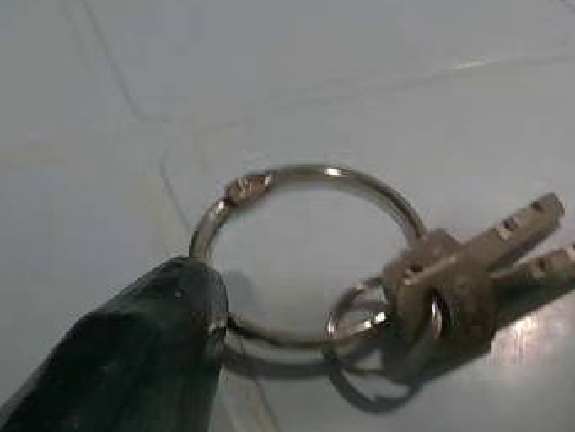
Comparing point (157, 186) and point (520, 383), the more distant object is point (157, 186).
Measured from the camera, the farther of the keys at (462, 286) and point (277, 2) is point (277, 2).
The photo places point (306, 274) at a depth of 11.6 cm.
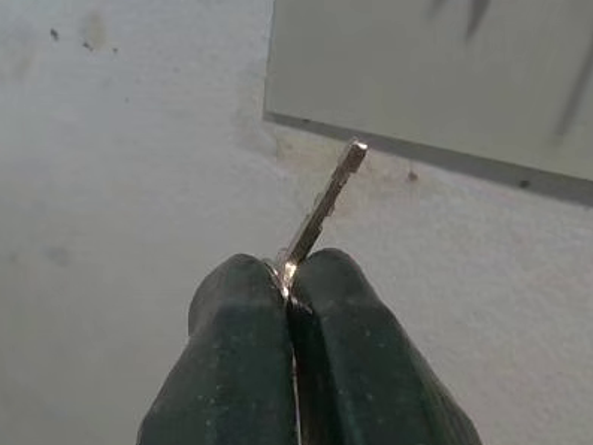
Comparing point (468, 127) and the small metal key at (329, 197), the more distant object is point (468, 127).
Measured from the camera, the farther of point (72, 414) and point (356, 129) is point (72, 414).
The photo places point (108, 0) at a depth of 38.8 cm.
